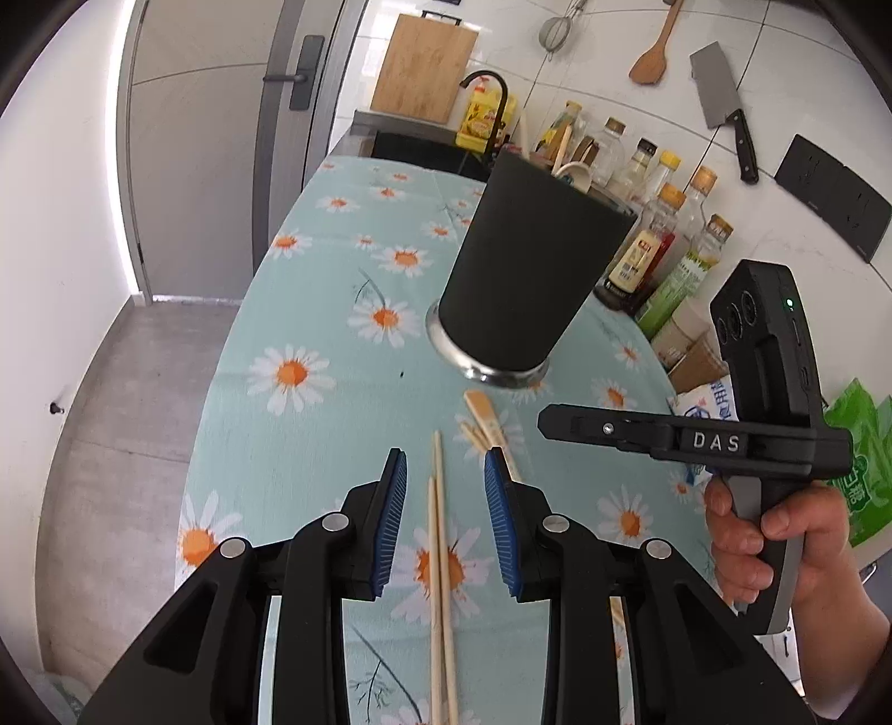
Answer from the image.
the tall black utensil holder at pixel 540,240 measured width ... 0.096m
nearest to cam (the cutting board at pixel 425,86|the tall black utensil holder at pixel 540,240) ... The tall black utensil holder
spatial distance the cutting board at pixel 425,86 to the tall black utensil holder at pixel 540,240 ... 1.010m
